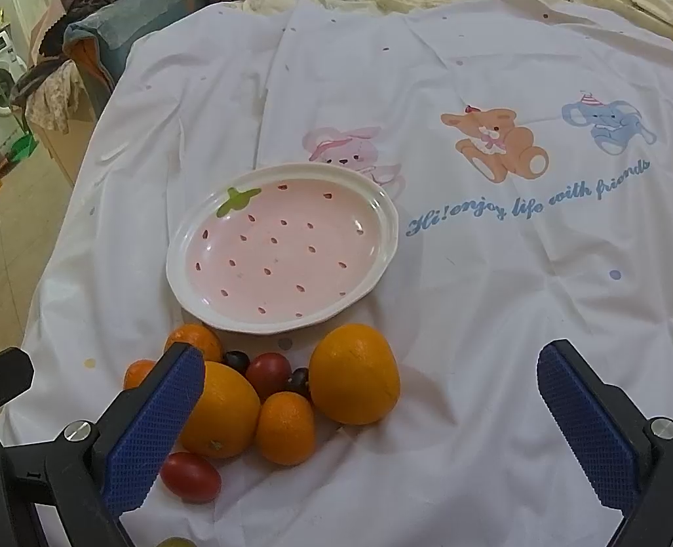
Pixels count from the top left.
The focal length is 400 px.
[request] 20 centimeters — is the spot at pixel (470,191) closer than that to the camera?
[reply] no
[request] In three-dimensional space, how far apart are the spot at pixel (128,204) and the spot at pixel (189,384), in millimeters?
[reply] I'd say 355 millimeters.
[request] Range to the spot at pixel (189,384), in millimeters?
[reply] Close to 107 millimeters.
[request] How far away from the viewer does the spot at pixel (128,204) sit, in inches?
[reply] I'd estimate 15.5 inches.
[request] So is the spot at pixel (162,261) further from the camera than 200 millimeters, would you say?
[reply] yes
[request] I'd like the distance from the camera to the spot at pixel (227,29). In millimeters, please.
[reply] Roughly 666 millimeters from the viewpoint.
